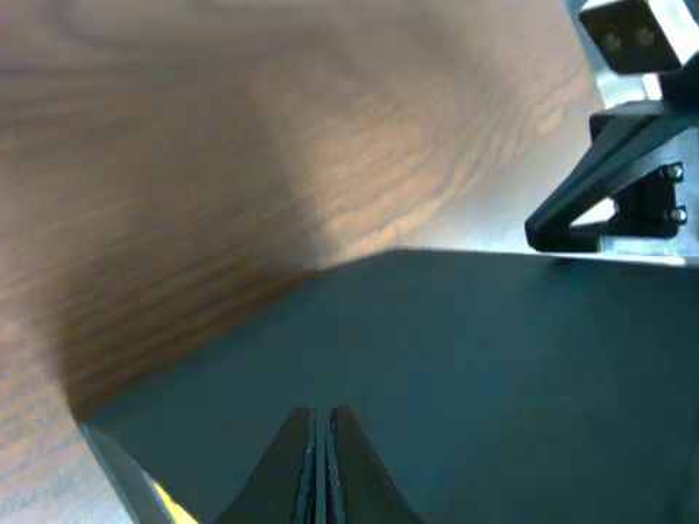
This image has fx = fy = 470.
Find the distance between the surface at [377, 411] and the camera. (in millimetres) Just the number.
174
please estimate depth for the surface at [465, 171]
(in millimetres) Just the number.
536
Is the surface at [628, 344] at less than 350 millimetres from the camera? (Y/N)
Y.
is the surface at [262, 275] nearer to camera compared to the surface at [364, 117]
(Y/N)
Y.
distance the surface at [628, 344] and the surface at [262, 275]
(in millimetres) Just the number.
239
